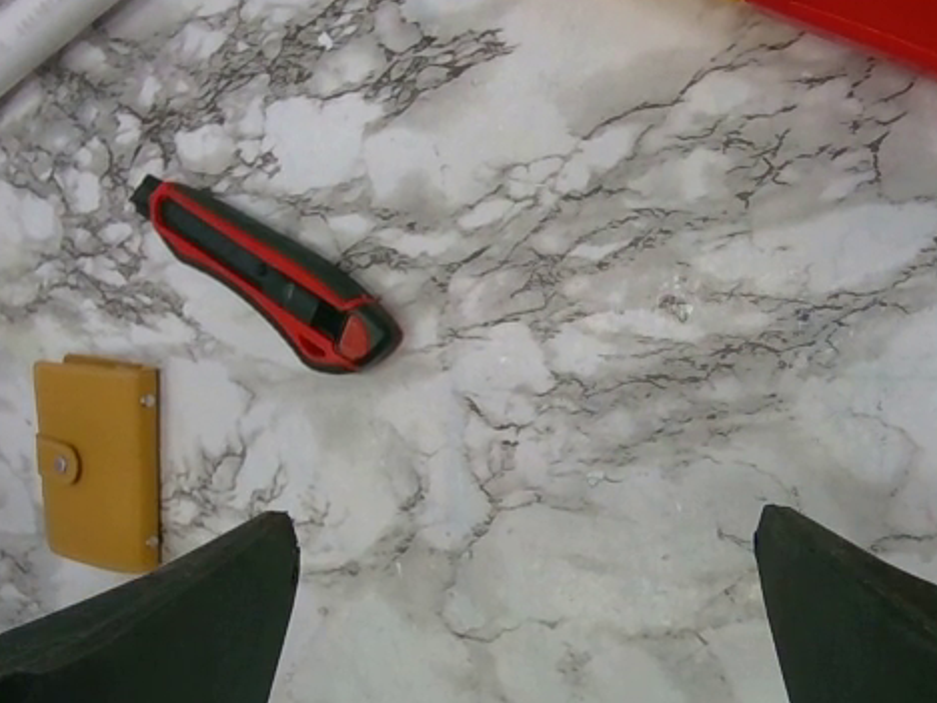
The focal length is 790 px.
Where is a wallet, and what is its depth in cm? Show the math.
Location: (95, 403)
Edges: (95, 357), (99, 565)
Apparent size = sqrt((99 - 95)^2 + (565 - 357)^2) = 208 px
Real size ≈ 10.8 cm
Distance from the camera = focal length * real size / apparent size = 790 * 10.8 / 208 = 41.0 cm
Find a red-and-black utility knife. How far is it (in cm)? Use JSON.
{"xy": [339, 329], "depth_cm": 31.9}
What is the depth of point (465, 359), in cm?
31.3
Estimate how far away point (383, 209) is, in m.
0.324
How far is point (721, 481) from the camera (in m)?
0.272
